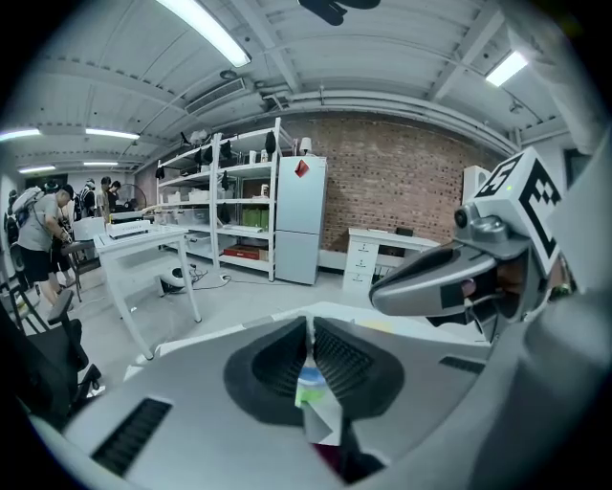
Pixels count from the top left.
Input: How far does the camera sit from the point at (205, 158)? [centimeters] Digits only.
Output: 159.5
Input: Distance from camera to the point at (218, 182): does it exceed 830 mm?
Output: yes
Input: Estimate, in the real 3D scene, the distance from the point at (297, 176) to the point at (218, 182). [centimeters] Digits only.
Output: 122.7
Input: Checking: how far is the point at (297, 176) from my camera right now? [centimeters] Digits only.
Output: 146.1
